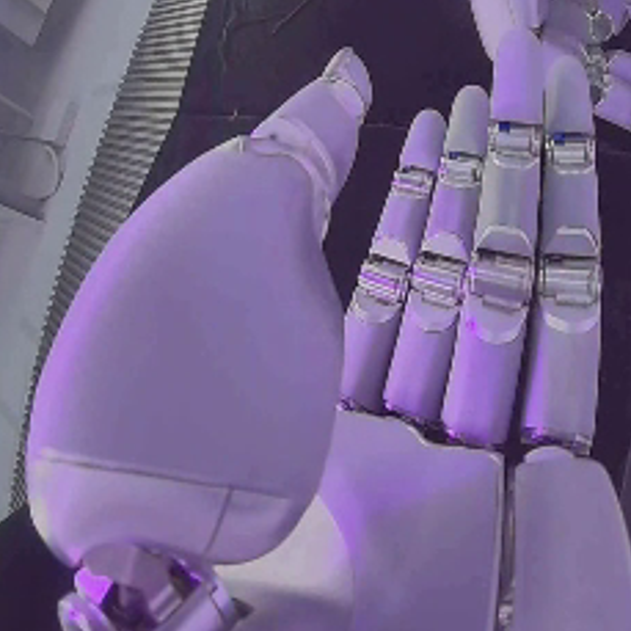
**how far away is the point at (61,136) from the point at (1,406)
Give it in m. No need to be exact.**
1.3

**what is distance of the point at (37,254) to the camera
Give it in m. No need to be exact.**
1.7

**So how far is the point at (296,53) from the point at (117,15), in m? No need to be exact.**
1.4

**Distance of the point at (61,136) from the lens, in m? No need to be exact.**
1.6

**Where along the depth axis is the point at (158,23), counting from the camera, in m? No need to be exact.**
1.4

